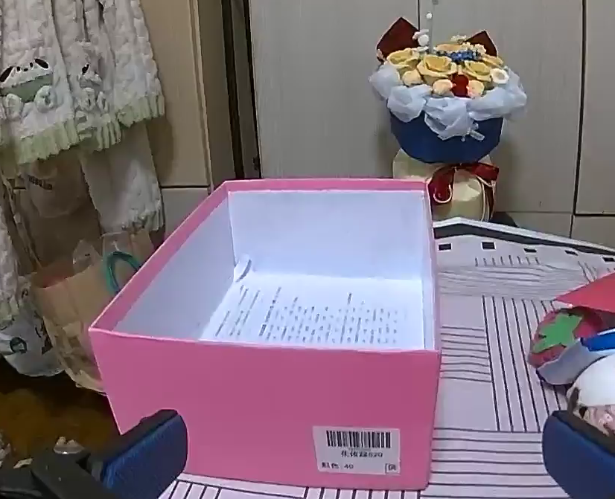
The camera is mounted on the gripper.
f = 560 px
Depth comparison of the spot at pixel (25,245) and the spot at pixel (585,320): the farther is the spot at pixel (25,245).
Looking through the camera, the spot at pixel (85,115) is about 43.2 inches away.
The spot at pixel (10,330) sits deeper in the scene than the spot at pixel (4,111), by 14.1 inches.
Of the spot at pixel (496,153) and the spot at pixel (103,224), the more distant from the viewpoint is the spot at pixel (103,224).
